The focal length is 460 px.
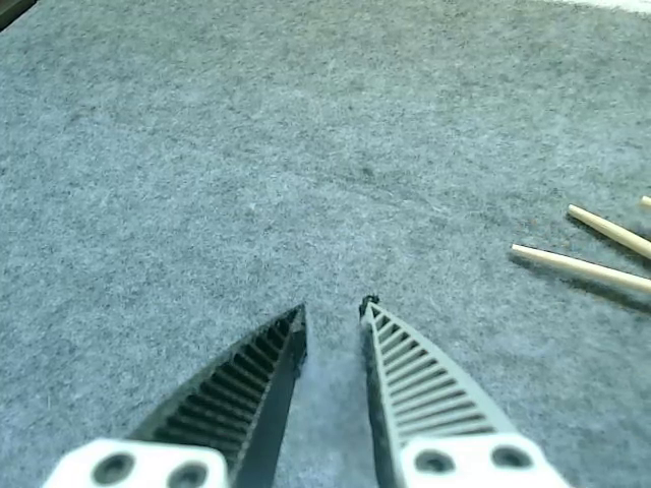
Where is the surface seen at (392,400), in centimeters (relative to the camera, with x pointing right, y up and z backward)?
(1.4, -3.3, -9.8)

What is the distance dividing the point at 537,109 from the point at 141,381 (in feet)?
0.751

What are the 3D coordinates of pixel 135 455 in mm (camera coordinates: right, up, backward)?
(-31, -34, -75)

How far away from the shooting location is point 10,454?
19.0 centimetres

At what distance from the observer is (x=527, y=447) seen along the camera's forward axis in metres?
0.076

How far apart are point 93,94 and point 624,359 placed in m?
0.341

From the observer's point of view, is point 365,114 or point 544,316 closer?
point 544,316

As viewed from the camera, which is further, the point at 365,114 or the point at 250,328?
the point at 365,114

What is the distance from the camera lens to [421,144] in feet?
0.776

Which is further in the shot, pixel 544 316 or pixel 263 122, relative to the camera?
pixel 263 122

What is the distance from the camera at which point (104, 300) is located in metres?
0.223

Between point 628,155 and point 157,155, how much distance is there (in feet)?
0.808

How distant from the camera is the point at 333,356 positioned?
0.187 meters

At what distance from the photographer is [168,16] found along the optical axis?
35.5 cm

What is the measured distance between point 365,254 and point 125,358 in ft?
0.383

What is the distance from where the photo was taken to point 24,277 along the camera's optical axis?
24.1 cm

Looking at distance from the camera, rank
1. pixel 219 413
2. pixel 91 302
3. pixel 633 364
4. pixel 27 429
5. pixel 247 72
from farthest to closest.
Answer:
pixel 247 72 → pixel 91 302 → pixel 27 429 → pixel 633 364 → pixel 219 413

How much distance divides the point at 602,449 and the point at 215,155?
0.740 ft

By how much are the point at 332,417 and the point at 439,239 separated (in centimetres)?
8.9

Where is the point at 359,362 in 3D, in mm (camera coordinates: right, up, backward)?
(14, -47, -183)

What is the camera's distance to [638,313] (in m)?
0.172

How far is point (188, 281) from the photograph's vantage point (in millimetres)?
221

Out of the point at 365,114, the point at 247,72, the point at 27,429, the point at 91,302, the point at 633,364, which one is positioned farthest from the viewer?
the point at 247,72
